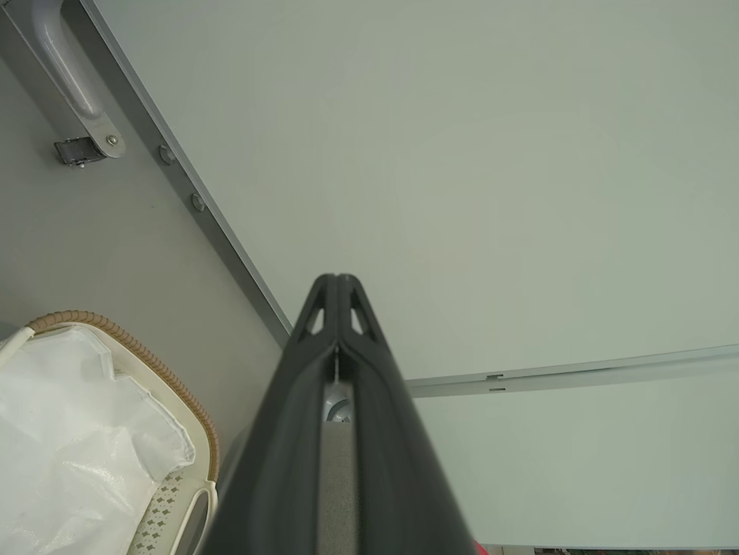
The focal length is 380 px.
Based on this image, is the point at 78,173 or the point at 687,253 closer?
the point at 78,173

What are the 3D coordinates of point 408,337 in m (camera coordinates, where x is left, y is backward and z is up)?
(-0.083, -0.828, -0.128)

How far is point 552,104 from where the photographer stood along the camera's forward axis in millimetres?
509

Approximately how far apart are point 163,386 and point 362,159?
16.63 inches

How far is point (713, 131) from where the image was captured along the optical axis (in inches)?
19.85

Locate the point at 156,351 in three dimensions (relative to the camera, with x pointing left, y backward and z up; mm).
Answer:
(339, -568, -118)

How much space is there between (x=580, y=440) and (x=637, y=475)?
0.236 m

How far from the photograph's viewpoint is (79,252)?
471 mm

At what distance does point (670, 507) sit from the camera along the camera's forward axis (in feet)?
3.750

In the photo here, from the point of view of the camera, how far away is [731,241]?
0.602 meters

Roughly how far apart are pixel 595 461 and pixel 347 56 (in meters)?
1.126

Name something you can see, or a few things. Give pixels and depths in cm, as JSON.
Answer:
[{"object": "basket", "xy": [142, 354], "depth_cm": 38.5}]

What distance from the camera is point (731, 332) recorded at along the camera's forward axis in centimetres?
71.9

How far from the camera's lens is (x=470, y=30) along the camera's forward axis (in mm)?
463

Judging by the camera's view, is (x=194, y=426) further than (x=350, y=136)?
No

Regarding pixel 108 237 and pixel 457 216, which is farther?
pixel 457 216

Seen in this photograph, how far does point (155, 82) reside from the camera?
52.8cm

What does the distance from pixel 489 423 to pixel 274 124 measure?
0.862m
